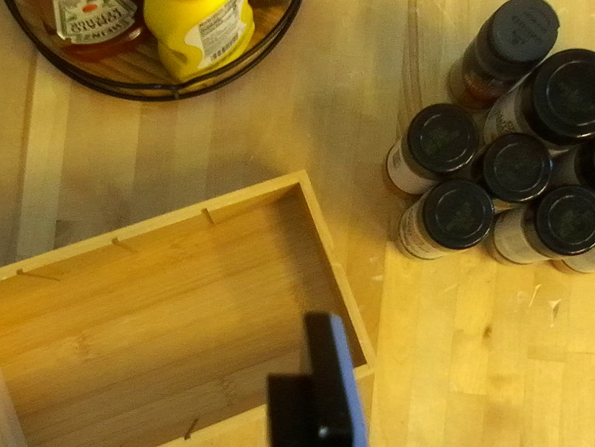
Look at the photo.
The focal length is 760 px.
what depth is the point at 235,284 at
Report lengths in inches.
The depth is 22.3 inches.
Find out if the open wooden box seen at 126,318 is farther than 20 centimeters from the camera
yes
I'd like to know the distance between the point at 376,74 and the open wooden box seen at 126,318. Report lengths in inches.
Just about 10.5 inches.
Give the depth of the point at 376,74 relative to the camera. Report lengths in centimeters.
That's 60.1 centimeters.
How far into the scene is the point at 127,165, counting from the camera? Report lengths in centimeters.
The camera is 58.3 centimeters from the point at 127,165.
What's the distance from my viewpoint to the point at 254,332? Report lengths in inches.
22.2 inches, roughly.
